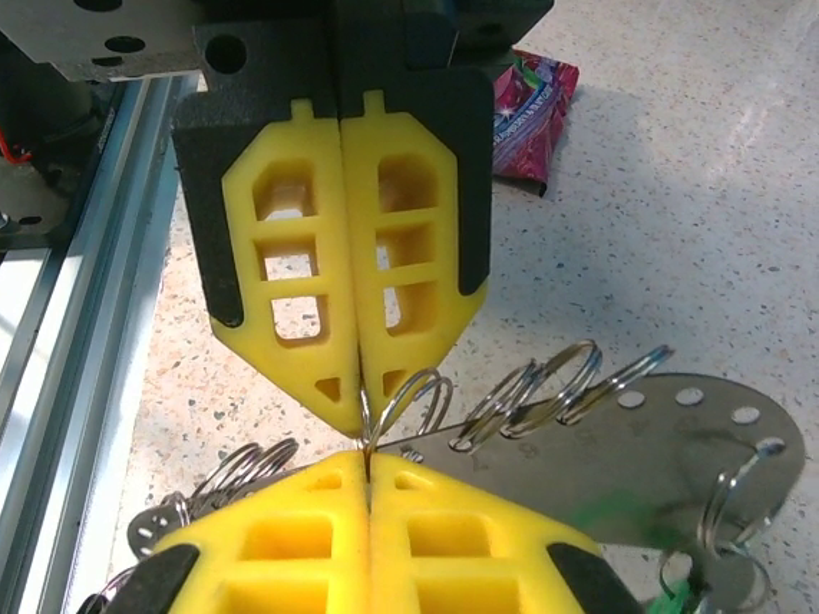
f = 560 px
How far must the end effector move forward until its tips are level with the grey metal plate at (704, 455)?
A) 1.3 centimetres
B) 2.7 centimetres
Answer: A
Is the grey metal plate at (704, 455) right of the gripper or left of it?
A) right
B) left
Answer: A
